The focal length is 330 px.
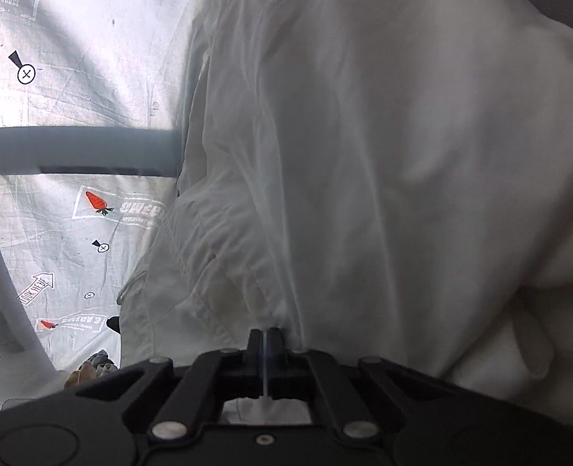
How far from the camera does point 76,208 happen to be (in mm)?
484

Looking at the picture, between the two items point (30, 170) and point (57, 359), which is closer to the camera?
point (30, 170)

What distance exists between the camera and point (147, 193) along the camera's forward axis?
1.727 feet

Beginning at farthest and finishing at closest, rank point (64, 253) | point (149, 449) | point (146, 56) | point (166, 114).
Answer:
point (64, 253) > point (166, 114) > point (146, 56) > point (149, 449)

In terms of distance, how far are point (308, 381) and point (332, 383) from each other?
0.01 metres

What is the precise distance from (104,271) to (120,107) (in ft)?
1.40

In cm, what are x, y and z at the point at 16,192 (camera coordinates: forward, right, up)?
(39.2, -43.6, 7.5)

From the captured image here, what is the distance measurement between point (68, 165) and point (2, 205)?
15.7 cm

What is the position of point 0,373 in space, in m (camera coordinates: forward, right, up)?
(0.683, -0.945, -0.449)

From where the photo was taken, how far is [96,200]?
494mm

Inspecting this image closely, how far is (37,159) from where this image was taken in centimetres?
37.1

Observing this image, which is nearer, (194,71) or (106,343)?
(194,71)

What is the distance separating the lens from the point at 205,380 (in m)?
0.07

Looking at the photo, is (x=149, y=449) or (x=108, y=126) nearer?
(x=149, y=449)

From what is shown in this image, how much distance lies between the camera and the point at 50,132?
355mm

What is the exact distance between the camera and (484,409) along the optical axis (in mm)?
53

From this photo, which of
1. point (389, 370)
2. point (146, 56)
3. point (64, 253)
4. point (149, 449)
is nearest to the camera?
point (149, 449)

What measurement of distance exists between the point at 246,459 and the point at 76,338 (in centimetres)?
101.9

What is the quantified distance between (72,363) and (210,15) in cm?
104.1

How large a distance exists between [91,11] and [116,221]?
39.3 cm

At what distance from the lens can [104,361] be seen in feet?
2.43

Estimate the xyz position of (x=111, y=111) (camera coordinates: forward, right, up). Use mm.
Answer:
(377, -236, 171)

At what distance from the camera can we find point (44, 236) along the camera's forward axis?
49.1 centimetres
